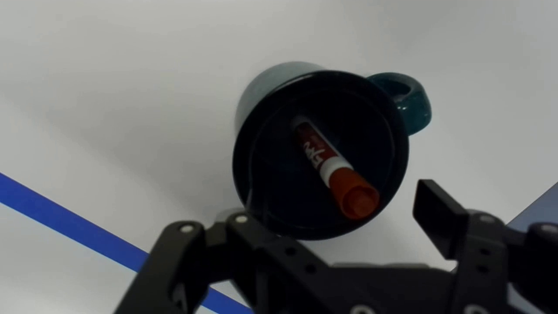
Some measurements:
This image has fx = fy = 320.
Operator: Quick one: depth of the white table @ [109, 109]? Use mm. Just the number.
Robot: 235
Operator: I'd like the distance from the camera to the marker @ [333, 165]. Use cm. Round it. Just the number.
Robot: 17
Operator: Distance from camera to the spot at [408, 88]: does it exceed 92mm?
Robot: yes
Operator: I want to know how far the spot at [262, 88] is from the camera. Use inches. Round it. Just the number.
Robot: 7
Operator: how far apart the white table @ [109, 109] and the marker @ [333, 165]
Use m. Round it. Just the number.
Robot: 0.17
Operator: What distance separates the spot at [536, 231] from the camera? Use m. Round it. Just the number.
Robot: 0.11
